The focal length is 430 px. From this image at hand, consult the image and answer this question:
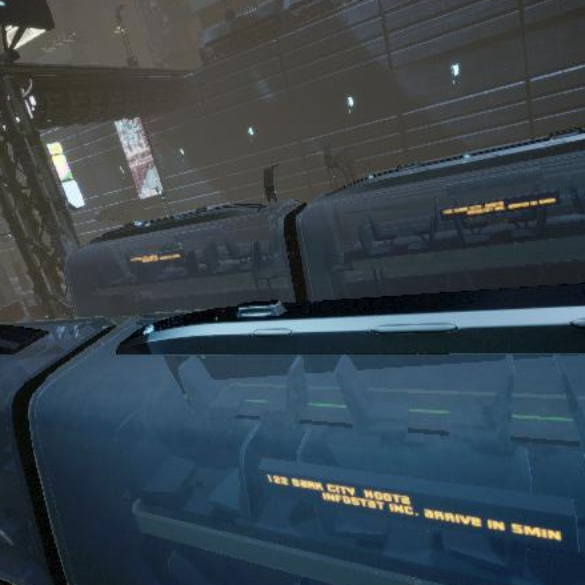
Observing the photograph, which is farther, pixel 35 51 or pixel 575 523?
pixel 35 51

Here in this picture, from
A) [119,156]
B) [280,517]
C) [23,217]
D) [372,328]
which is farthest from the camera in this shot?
[119,156]

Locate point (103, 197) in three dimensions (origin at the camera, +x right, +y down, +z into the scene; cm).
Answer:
(-1569, -786, 3333)

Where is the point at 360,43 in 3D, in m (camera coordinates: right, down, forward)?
(3.66, -13.70, 22.95)

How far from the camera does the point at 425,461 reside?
4671 millimetres

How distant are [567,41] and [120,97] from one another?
22.0 meters

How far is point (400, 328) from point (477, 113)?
23.1 meters

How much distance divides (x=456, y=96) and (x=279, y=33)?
1067cm

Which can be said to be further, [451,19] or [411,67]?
[411,67]

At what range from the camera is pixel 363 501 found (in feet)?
9.90

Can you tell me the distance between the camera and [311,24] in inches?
912

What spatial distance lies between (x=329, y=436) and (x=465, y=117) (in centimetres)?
2236

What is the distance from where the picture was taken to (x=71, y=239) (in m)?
18.9

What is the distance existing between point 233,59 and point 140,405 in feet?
82.5

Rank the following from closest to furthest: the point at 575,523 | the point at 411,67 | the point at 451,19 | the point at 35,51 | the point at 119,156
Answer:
the point at 575,523 < the point at 451,19 < the point at 411,67 < the point at 119,156 < the point at 35,51

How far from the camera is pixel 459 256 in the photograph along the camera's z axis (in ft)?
29.0

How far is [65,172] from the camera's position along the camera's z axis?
1885cm

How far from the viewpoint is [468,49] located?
851 inches

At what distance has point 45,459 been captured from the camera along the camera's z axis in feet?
15.3

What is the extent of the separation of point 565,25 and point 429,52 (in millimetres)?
5730

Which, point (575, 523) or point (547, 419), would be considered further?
point (547, 419)

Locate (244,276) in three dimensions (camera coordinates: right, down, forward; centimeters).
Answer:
(-126, -44, 1081)

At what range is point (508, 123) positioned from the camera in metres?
22.5
